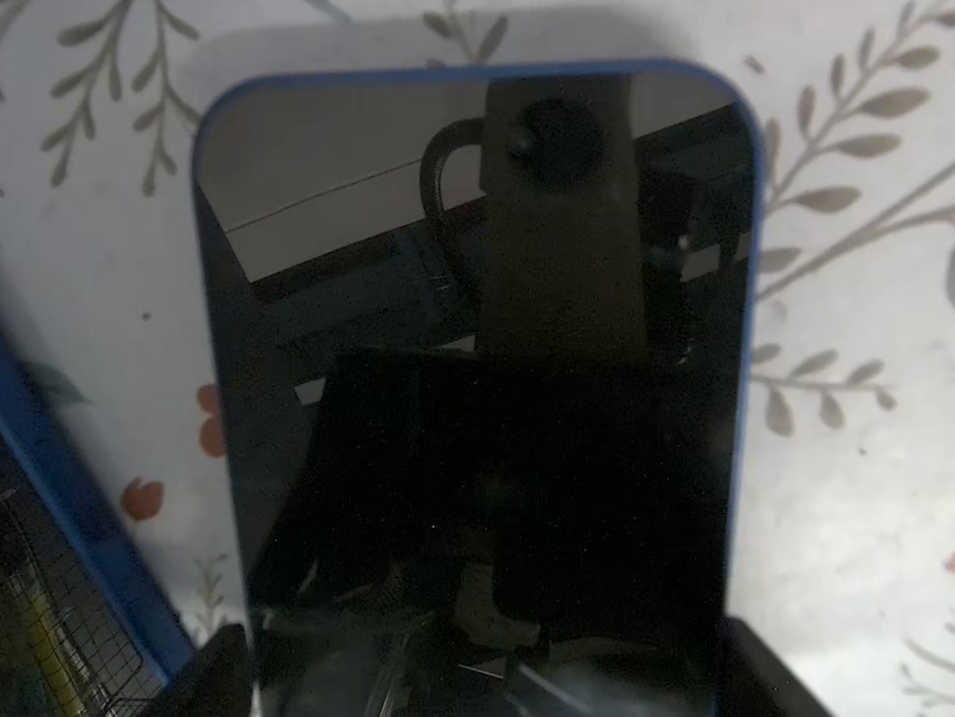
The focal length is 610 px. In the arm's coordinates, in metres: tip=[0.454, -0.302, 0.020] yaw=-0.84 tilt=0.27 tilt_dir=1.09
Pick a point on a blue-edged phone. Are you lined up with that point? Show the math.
Blue-edged phone: pixel (482, 328)
Spot straight below the gripper: (475, 651)
Offset right in the picture ≈ 0.001 m
Offset up in the picture ≈ 0.049 m
Picture right, in the arm's axes = (cos(yaw), sin(yaw)) = (cos(-0.84), sin(-0.84)) = (0.667, -0.745)
Picture up, in the arm's axes = (-sin(yaw), cos(yaw)) = (0.745, 0.667)
Move = offset right × picture right + offset up × picture up = 0.001 × (0.667, -0.745) + 0.049 × (0.745, 0.667) = (0.037, 0.032) m
New position = tip + move = (0.454, -0.302) + (0.037, 0.032) = (0.491, -0.270) m
Length of the move = √(0.037² + 0.032²) = 0.049 m
Lined up (within 0.02 m)? 0.049 ≥ 0.02, so no
